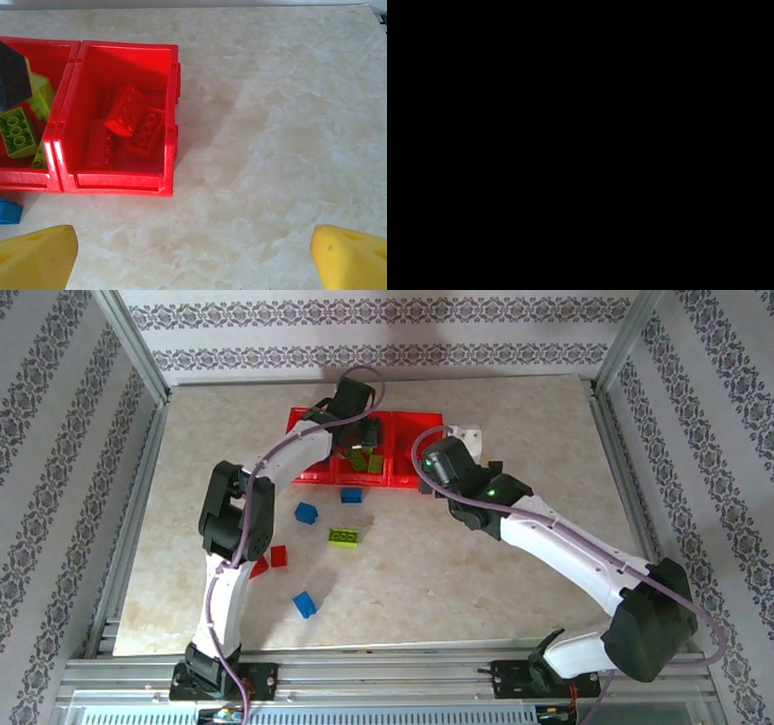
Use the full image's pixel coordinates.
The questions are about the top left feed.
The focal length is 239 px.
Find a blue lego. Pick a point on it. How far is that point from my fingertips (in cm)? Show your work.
Where the fingertips would meet: at (195, 237), depth ≈ 9.3 cm
Blue lego: at (9, 211), depth ≈ 25.8 cm
Ahead = object depth - fingertip depth = 25.8 - 9.3 = 16.5 cm
Right of the fingertips ≈ -20.3 cm
Down from the fingertips ≈ 3.5 cm
Straight-line distance = √(ahead² + right² + down²) = √(16.5² + (-20.3)² + 3.5²) = 26.4 cm
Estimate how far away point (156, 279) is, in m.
0.255
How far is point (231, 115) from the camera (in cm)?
35.0
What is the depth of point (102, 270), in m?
0.256
